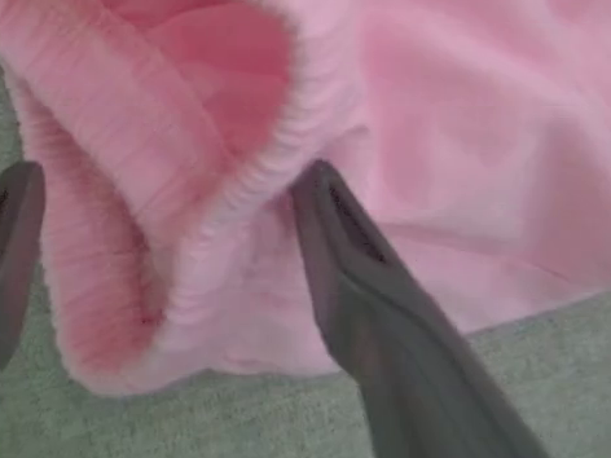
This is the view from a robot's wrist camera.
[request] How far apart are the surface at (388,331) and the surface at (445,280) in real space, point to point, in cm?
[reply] 7.6 cm
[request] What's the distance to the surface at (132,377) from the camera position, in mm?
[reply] 119 mm
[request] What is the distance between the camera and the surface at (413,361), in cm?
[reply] 7.9 cm
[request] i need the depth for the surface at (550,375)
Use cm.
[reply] 17.7 cm
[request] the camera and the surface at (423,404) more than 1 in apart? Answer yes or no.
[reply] Yes
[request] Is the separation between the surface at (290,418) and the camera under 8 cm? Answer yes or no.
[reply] No
